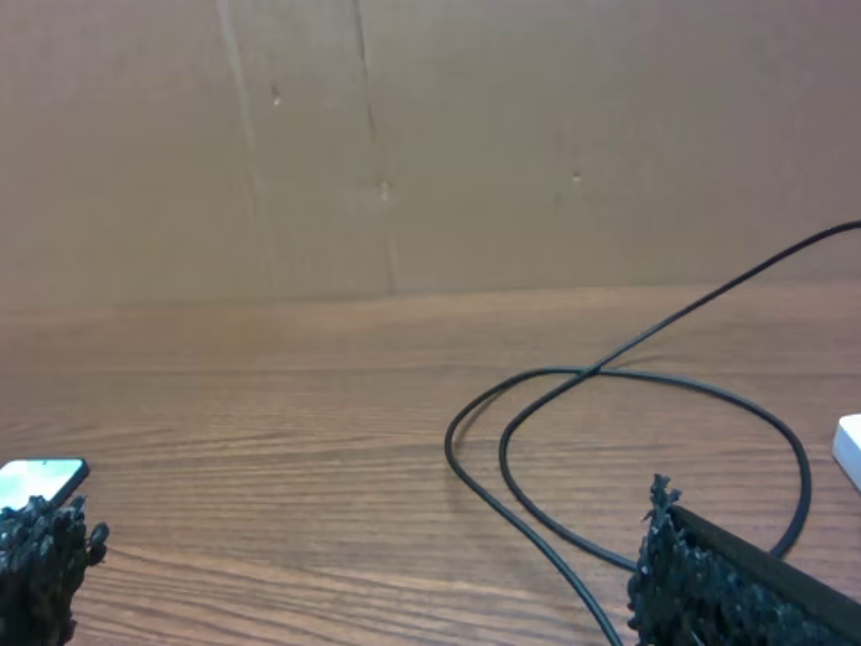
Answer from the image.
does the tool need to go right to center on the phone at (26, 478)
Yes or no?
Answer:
No.
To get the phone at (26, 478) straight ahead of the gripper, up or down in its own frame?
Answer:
down
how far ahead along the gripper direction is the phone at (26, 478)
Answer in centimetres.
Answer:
26.9
